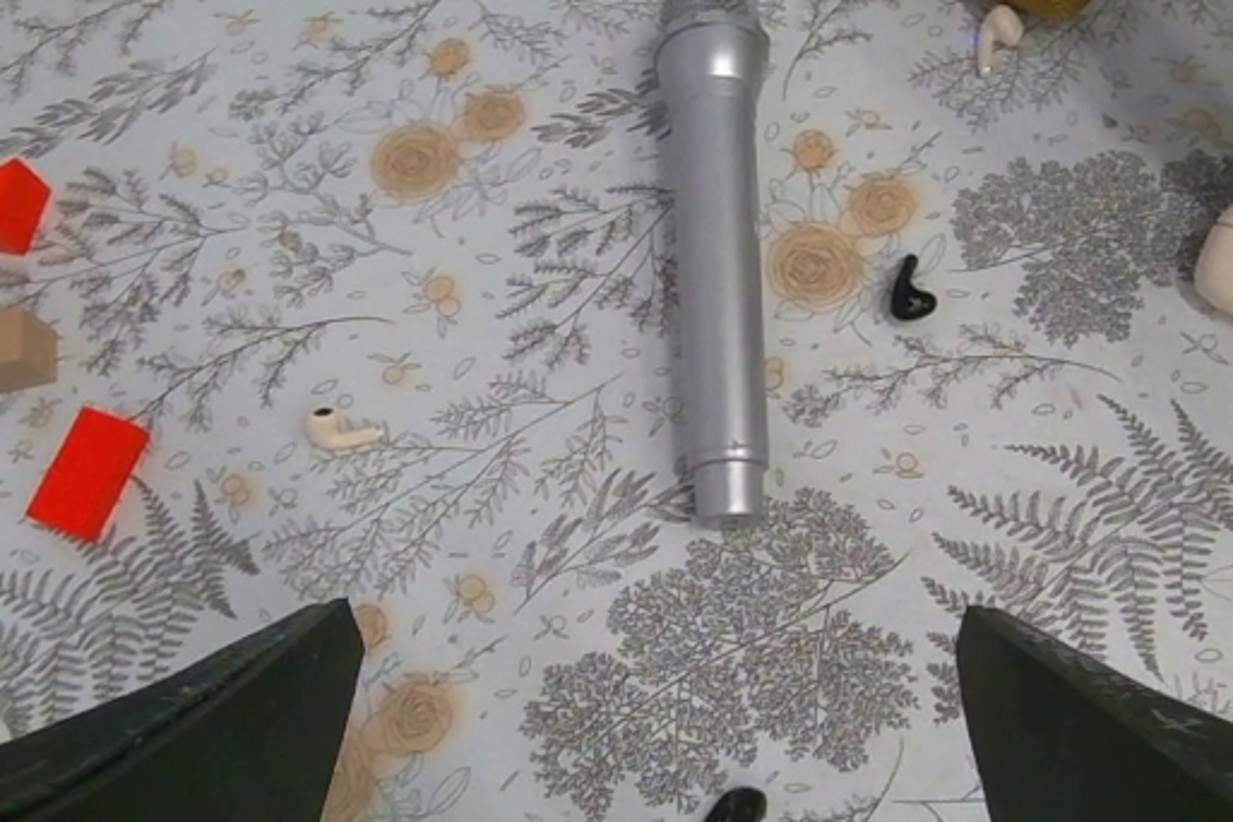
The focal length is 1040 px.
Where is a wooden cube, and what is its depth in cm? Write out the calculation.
Pixel: (6, 335)
Edges: (9, 308), (9, 390)
Size in the image = 390 − 308 = 82 px
True size ≈ 3.4 cm
Depth = focal length × true size ÷ size in the image = 1040 × 3.4 ÷ 82 = 43.1 cm
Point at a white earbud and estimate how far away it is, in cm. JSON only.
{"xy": [332, 436], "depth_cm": 41.3}
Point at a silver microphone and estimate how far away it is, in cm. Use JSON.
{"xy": [715, 39], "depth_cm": 41.2}
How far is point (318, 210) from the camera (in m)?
0.45
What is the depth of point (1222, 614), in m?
0.38
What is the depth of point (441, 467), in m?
0.41
